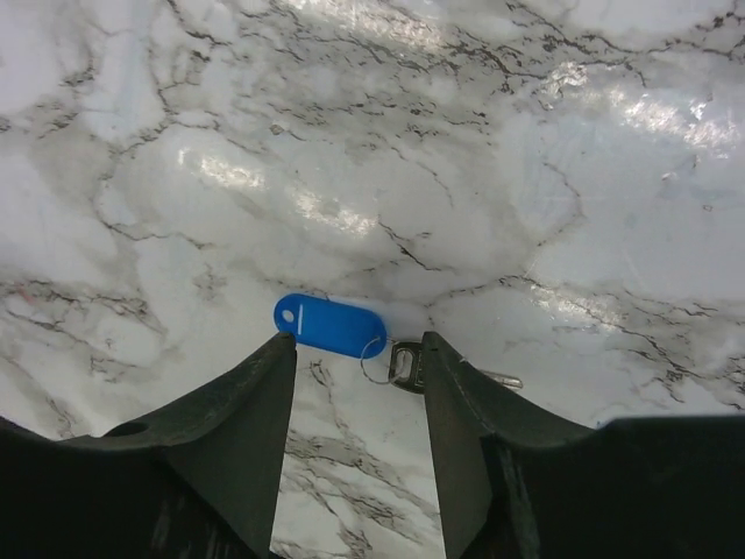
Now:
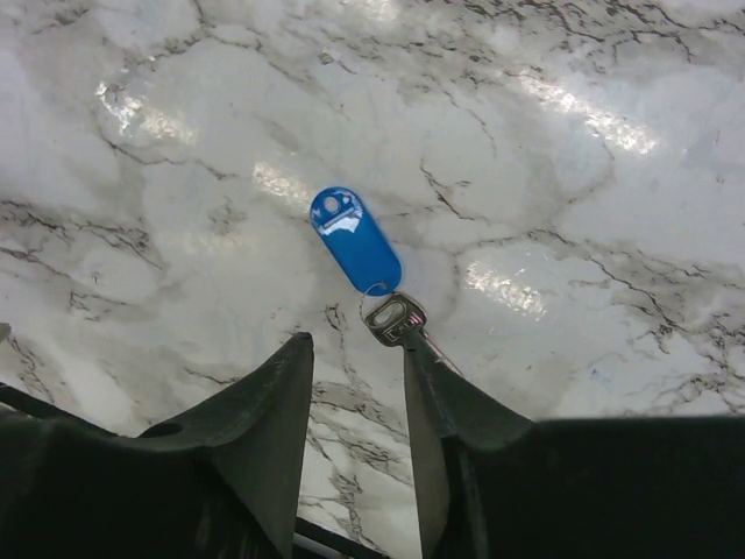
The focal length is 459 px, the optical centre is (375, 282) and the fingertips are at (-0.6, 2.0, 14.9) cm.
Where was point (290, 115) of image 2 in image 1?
[252, 185]
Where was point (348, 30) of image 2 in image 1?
[292, 101]
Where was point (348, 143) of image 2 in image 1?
[308, 206]
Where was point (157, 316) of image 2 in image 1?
[163, 376]
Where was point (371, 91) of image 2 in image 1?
[322, 155]
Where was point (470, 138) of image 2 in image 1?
[424, 189]
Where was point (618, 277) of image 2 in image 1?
[608, 321]
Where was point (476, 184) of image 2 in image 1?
[437, 234]
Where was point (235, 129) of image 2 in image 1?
[207, 203]
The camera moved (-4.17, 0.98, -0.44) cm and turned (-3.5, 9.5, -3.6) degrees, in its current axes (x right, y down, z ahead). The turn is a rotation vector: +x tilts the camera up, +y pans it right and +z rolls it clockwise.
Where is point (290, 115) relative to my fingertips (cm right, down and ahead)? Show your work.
In image 1: (252, 185)
Lens distortion: small
Corrected for the turn = (252, 185) rotated by (3.5, -9.5, 3.6) degrees = (171, 138)
Disparity in x = 171 − 290 = -119 px
Pixels from centre = 171 − 375 = -204 px
Depth = (focal length × move right − pixels from centre × move ahead) / disparity = (459 × (-4.17) − (-204) × (-0.44)) / (-119) = (-1914.03 − 89.76) / (-119) = -2003.79 / (-119) = 16.8 cm
Right of the camera = (x − centre x) × depth / focal length = (290 − 375) × 16.8 / 459 = -3.1 cm
Down from the camera = (y − centre y) × depth / focal length = (115 − 282) × 16.8 / 459 = -6.1 cm
From the fingertips = (right, down, depth) − fingertips = (-3.1, -6.1, 16.8) − (-0.6, 2.0, 14.9) = (-2.5, -8.1, 1.9) cm
Would the fingertips close on that exact spot? no
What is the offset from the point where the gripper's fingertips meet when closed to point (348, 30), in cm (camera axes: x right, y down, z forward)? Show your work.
In image 1: (292, 101)
Lens distortion: small
Corrected for the turn = (292, 101) rotated by (3.5, -9.5, 3.6) degrees = (220, 51)
Disparity in x = 220 − 348 = -128 px
Pixels from centre = 220 − 375 = -155 px
Depth = (focal length × move right − pixels from centre × move ahead) / disparity = (459 × (-4.17) − (-155) × (-0.44)) / (-128) = (-1914.03 − 68.2) / (-128) = -1982.23 / (-128) = 15.5 cm
Right of the camera = (x − centre x) × depth / focal length = (348 − 375) × 15.5 / 459 = -0.9 cm
Down from the camera = (y − centre y) × depth / focal length = (30 − 282) × 15.5 / 459 = -8.5 cm
From the fingertips = (right, down, depth) − fingertips = (-0.9, -8.5, 15.5) − (-0.6, 2.0, 14.9) = (-0.3, -10.5, 0.6) cm
Would the fingertips close on that exact spot? no
